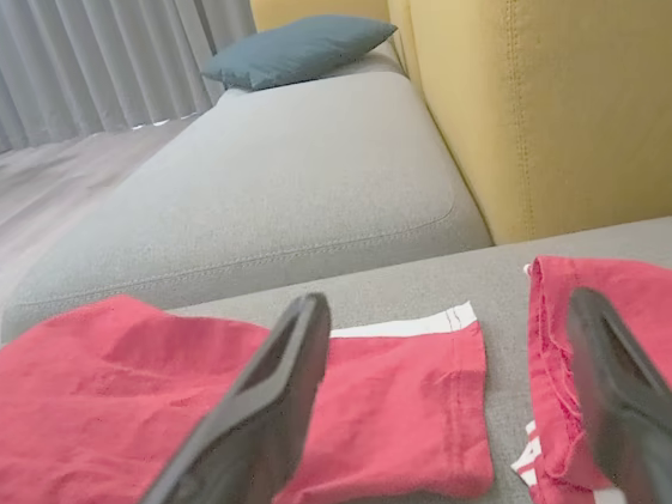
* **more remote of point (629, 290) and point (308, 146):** point (308, 146)
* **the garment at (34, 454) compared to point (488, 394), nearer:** the garment at (34, 454)
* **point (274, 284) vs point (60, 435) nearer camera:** point (60, 435)
